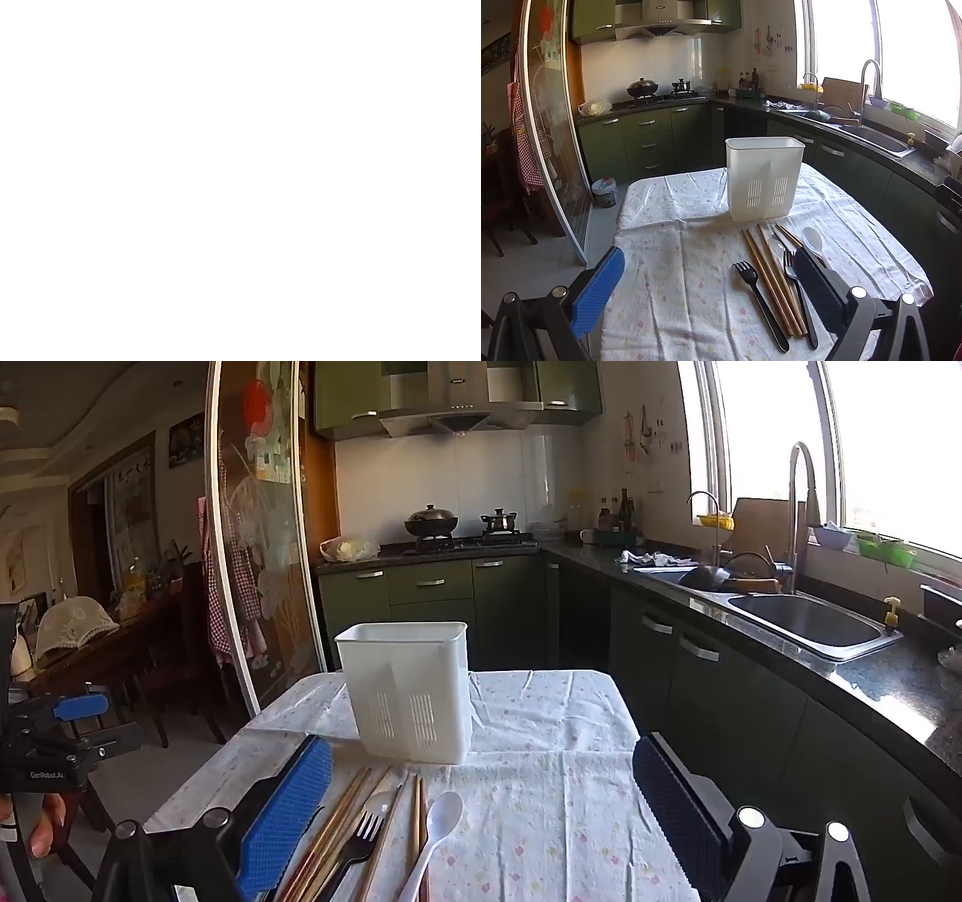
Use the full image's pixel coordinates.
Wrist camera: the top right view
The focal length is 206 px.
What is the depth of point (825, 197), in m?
0.474
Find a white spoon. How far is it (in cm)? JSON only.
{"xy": [813, 239], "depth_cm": 34.4}
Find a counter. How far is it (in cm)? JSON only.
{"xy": [677, 307], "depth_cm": 25.6}
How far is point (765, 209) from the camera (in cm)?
40.5
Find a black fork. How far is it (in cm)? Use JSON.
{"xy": [759, 304], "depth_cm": 25.3}
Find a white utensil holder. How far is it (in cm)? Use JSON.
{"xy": [764, 179], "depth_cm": 36.7}
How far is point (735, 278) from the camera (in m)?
0.298
